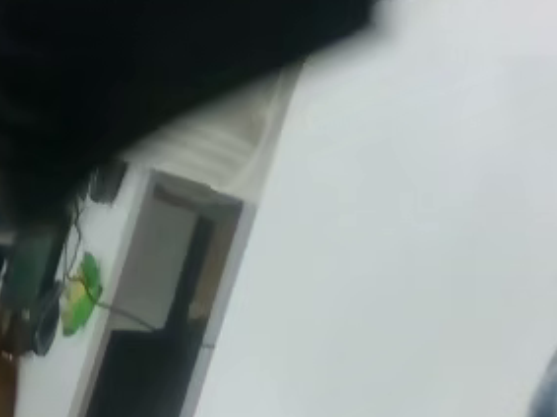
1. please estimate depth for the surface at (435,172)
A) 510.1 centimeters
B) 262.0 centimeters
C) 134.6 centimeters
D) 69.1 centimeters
D
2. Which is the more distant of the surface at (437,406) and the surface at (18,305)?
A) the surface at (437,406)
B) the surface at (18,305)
B
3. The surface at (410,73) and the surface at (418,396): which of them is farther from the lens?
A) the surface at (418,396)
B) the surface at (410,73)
B
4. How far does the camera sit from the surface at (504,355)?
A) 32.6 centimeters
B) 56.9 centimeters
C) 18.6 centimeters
B
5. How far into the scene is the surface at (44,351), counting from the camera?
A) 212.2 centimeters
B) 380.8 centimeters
A
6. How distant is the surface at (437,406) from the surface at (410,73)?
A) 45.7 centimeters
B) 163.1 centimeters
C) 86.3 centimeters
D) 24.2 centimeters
D
